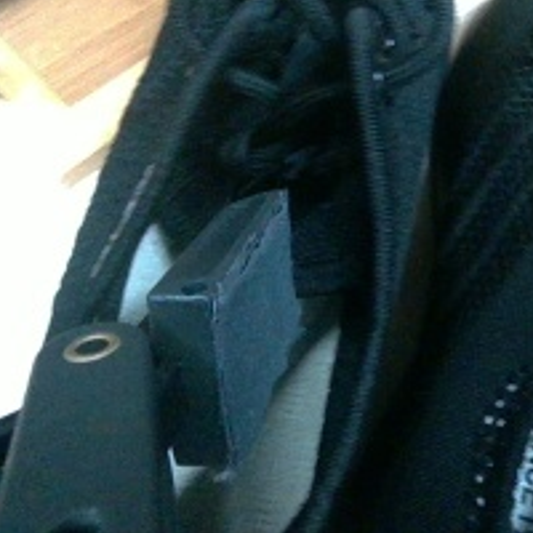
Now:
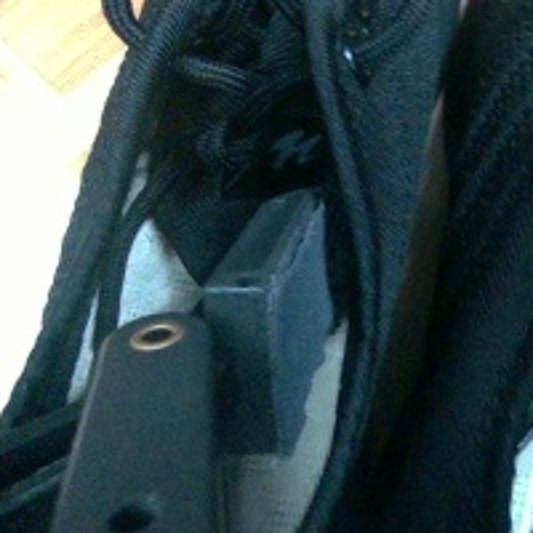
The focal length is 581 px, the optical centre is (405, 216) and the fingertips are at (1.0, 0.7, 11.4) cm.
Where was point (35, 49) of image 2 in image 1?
[44, 60]
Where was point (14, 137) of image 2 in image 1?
[14, 142]
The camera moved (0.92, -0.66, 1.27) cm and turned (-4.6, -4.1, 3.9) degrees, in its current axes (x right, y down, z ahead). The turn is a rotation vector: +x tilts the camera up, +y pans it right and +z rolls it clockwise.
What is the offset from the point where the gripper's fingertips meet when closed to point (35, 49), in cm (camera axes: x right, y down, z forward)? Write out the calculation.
Same point in image 1: (44, 60)
Lens distortion: small
Corrected for the turn = (44, 60) rotated by (4.6, 4.1, -3.9) degrees = (81, 40)
Shift in x = 81 - 35 = 46 px
Pixels from centre = 81 - 405 = -324 px
Depth = (focal length × move right - pixels from centre × move ahead) / shift = (581 × 0.92 - (-324) × 1.27) / 46 = (534.52 - (-411.48)) / 46 = 946 / 46 = 20.6 cm
Right of the camera ≈ -13.3 cm
Down from the camera ≈ -6.0 cm
From the fingertips = (right, down, depth) - fingertips = (-13.3, -6.0, 20.6) - (1.0, 0.7, 11.4) = (-14.3, -6.7, 9.2) cm
Would the fingertips close on that exact spot? no
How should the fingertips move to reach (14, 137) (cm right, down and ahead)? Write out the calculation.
Same point in image 1: (14, 142)
Lens distortion: small
Corrected for the turn = (14, 142) rotated by (4.6, 4.1, -3.9) degrees = (62, 123)
Shift in x = 62 - 14 = 48 px
Pixels from centre = 62 - 405 = -343 px
Depth = (focal length × move right - pixels from centre × move ahead) / shift = (581 × 0.92 - (-343) × 1.27) / 48 = (534.52 - (-435.61)) / 48 = 970.13 / 48 = 20.2 cm
Right of the camera = (x - centre x) × depth / focal length = (14 - 405) × 20.2 / 581 = -13.6 cm
Down from the camera = (y - centre y) × depth / focal length = (137 - 216) × 20.2 / 581 = -2.7 cm
From the fingertips = (right, down, depth) - fingertips = (-13.6, -2.7, 20.2) - (1.0, 0.7, 11.4) = (-14.6, -3.4, 8.8) cm
Would the fingertips close on that exact spot? no
